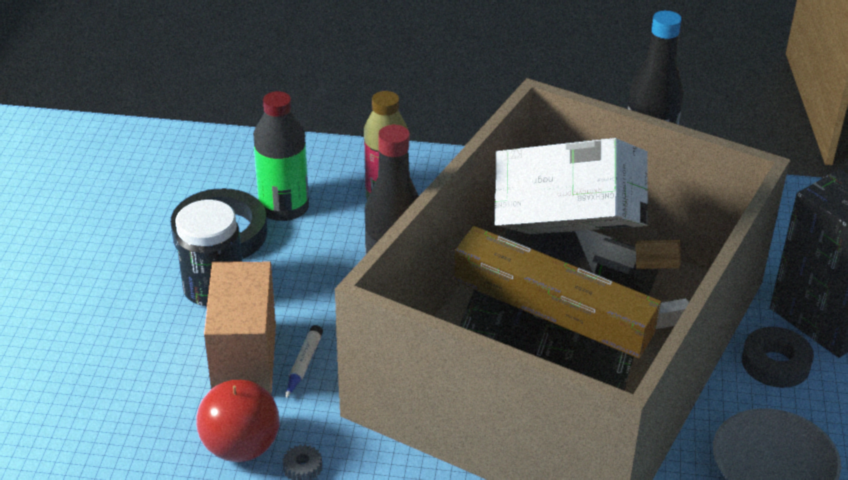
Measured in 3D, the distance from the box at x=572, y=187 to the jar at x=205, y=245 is 0.4 m.
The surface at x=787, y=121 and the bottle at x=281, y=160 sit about 1.6 m from each other.
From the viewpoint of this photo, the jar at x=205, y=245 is 1.4 m away.
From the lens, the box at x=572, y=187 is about 1.3 m away.
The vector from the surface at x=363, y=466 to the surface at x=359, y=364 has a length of 0.1 m.
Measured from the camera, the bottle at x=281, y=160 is 1.5 m away.
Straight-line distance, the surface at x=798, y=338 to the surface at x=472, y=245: 0.4 m.
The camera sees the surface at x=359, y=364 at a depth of 1.3 m.
